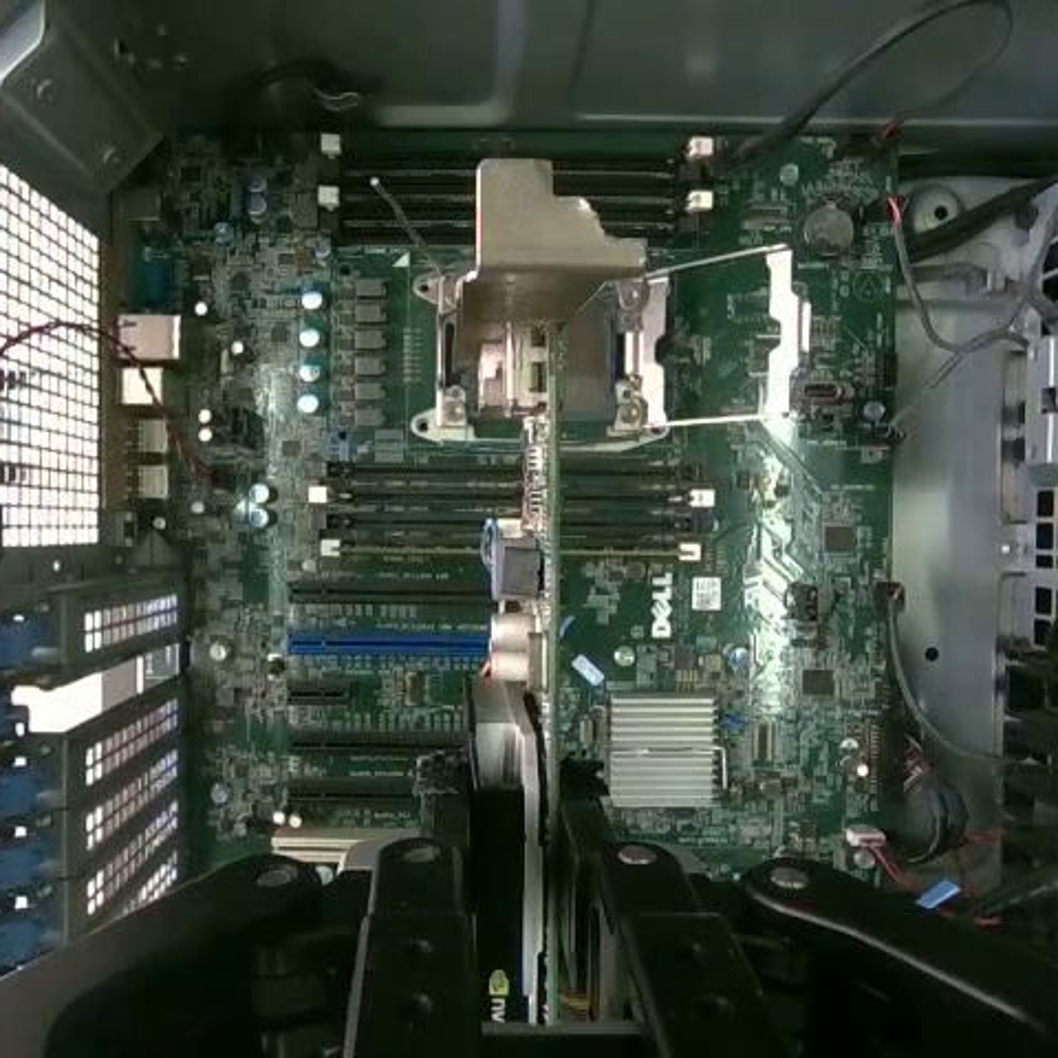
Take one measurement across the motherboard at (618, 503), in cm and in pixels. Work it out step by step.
Real size ≈ 30.2 cm
Edge pixels: (129, 497), (889, 507)
Apparent size = √((889 − 129)² + (507 − 497)²) = 760 px
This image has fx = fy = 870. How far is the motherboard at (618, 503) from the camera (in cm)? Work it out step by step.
Depth = focal length × real size / apparent size = 870 × 30.2 / 760 = 34.6 cm
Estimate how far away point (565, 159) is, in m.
0.346
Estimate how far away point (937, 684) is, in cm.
36.1
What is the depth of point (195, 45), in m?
0.290
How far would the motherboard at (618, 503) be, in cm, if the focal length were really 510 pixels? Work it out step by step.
Depth = focal length × real size / apparent size = 510 × 30.2 / 760 = 20.3 cm
